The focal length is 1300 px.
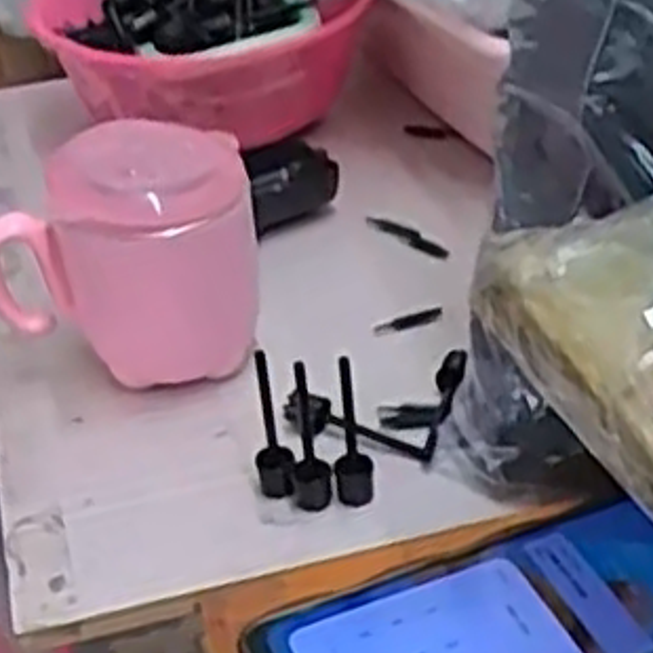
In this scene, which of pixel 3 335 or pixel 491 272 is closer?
pixel 491 272

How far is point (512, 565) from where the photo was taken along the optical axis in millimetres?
430

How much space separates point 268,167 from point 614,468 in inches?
16.52

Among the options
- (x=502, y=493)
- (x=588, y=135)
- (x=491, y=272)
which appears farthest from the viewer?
(x=502, y=493)

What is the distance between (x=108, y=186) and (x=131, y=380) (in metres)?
0.093

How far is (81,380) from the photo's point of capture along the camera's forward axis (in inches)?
22.51

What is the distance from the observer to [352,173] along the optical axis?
68.4cm

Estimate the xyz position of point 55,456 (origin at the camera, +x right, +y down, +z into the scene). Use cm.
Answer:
(-11.1, 5.3, 53.4)

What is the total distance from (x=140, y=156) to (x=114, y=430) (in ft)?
0.374

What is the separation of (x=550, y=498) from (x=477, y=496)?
1.19 inches

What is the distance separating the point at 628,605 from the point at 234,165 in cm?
23.9

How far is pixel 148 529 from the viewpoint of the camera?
1.624ft

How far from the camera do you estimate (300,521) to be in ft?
1.593

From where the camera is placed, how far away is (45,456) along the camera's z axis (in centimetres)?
53.7

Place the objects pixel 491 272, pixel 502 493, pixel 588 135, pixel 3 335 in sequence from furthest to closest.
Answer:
pixel 3 335, pixel 502 493, pixel 588 135, pixel 491 272

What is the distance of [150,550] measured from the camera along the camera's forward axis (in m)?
0.485

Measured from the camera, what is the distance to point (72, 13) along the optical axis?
0.762m

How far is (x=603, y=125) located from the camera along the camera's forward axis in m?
0.415

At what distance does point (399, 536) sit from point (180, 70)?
0.304 metres

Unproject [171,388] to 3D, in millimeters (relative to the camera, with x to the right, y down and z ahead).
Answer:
(-67, 27, 560)

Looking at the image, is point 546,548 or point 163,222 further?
point 163,222

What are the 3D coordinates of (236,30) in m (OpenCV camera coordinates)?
(-0.047, -0.155, 0.702)
